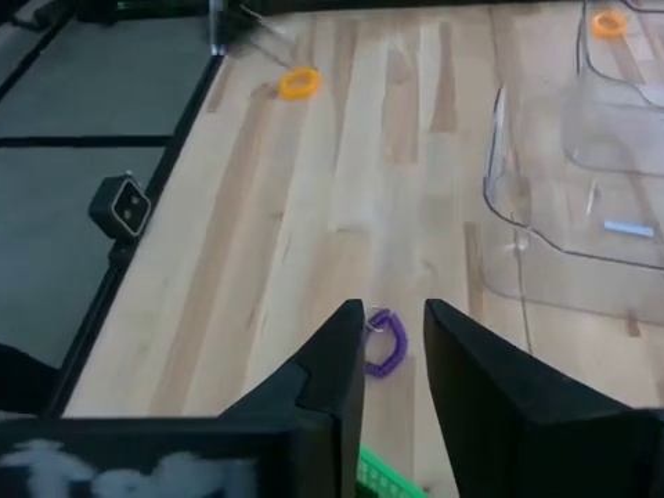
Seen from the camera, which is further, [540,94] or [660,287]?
[540,94]

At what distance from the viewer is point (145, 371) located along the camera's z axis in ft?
1.23

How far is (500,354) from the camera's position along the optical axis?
0.07 meters

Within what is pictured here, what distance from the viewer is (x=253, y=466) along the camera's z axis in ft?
0.12

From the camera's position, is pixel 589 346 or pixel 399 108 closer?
pixel 589 346

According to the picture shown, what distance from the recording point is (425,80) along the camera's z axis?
0.55 m

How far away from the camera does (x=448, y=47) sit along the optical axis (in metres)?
0.58

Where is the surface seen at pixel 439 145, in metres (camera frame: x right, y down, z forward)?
(0.118, -0.113, 0.484)

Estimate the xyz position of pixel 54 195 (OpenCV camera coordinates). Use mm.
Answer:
(-1070, -207, 1789)

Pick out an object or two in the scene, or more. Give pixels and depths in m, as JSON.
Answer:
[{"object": "purple keychain", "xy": [383, 340], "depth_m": 0.360}]

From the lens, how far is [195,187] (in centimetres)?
49.4

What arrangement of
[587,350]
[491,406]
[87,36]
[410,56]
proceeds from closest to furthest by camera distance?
[491,406], [587,350], [410,56], [87,36]

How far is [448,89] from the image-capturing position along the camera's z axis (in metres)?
0.54

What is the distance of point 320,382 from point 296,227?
0.38 m

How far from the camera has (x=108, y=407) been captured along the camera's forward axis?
36.0cm

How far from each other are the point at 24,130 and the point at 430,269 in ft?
7.47

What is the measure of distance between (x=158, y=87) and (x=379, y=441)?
2164 millimetres

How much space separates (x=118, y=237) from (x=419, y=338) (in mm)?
297
